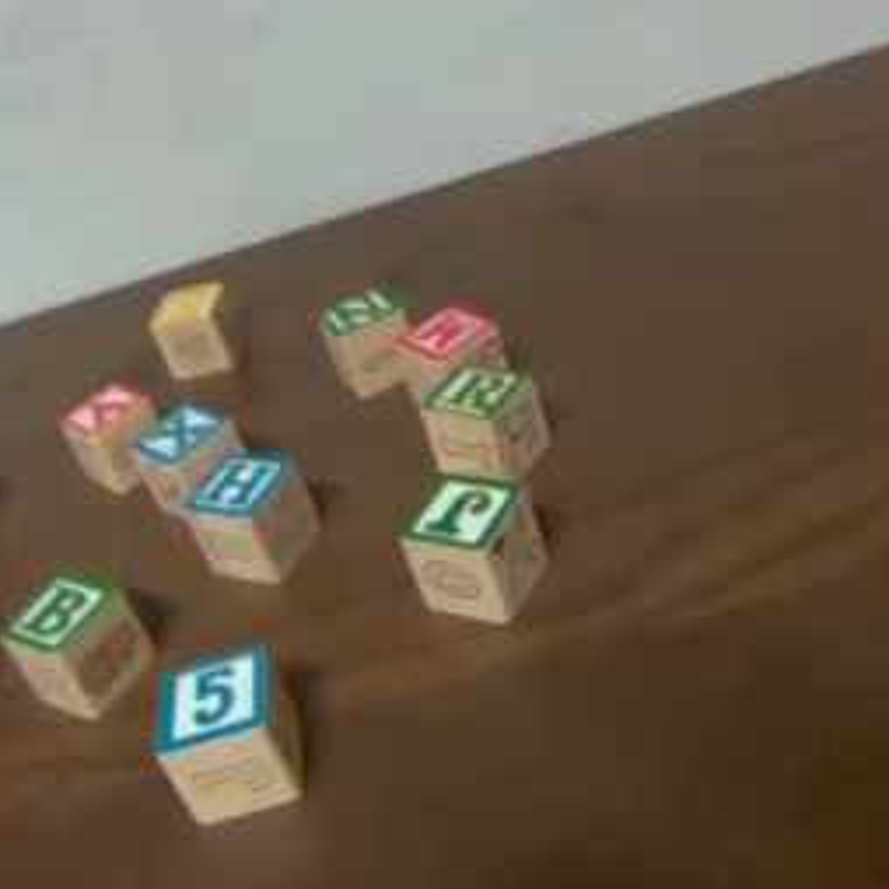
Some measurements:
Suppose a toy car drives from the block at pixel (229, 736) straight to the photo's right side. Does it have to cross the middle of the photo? Yes
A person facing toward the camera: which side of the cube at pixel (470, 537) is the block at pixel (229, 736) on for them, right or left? Right
